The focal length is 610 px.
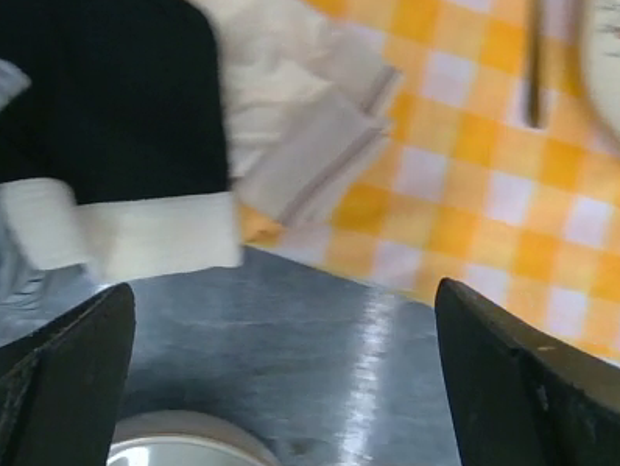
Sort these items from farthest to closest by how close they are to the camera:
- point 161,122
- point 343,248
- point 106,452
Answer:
point 343,248
point 161,122
point 106,452

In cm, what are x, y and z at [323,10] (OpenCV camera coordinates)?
(0.7, -11.3, 30.8)

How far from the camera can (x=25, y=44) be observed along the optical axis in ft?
0.74

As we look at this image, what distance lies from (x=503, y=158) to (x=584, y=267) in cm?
7.8

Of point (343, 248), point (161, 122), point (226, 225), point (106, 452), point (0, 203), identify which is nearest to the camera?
point (106, 452)

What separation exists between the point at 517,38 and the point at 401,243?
0.13 metres

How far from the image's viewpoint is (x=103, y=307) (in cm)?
12.5

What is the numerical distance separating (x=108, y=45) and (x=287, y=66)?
0.271 ft

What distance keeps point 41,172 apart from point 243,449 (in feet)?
0.46

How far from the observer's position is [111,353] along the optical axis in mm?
129

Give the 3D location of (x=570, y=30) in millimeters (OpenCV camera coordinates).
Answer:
(142, -111, 334)

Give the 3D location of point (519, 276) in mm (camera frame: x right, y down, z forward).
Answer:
(114, 24, 338)

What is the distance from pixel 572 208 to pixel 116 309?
282mm

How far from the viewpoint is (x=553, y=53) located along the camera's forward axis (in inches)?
13.11

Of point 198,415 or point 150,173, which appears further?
point 198,415

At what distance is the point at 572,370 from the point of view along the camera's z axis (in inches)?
3.65

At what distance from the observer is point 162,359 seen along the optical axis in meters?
0.31

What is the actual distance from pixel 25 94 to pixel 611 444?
22.6 centimetres

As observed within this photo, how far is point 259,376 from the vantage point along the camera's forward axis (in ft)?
1.06

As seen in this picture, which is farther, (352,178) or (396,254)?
(396,254)

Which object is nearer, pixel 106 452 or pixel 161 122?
pixel 106 452

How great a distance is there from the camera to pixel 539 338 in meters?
0.11

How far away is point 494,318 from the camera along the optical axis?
0.12 meters
